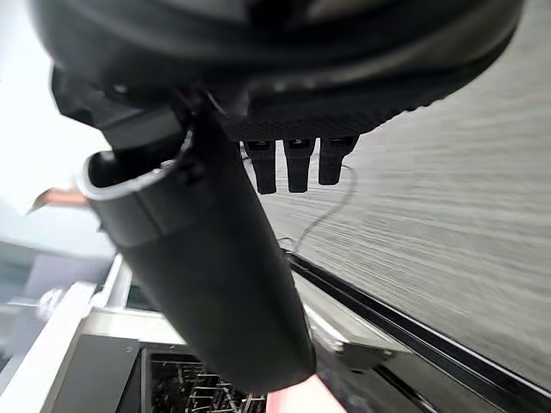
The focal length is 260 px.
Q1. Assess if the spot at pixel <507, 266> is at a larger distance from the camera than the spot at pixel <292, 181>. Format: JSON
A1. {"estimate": true}

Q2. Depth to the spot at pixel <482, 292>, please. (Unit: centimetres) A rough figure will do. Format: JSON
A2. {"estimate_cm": 57}

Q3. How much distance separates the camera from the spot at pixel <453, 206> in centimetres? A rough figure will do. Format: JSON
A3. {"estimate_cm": 70}

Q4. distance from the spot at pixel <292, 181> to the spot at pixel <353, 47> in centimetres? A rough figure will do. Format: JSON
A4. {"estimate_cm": 14}

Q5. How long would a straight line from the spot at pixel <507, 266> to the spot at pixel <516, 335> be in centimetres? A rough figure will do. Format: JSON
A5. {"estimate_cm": 14}

